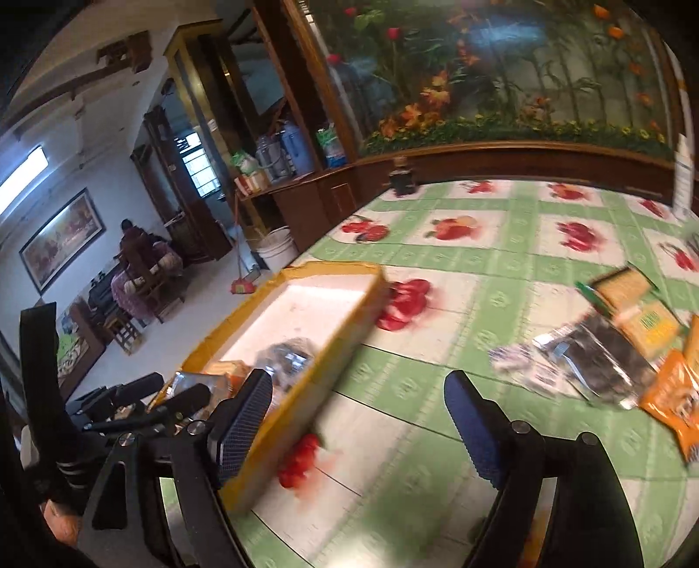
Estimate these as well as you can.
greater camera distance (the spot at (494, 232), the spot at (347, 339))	the spot at (494, 232)
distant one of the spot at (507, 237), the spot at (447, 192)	the spot at (447, 192)
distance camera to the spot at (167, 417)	125 mm
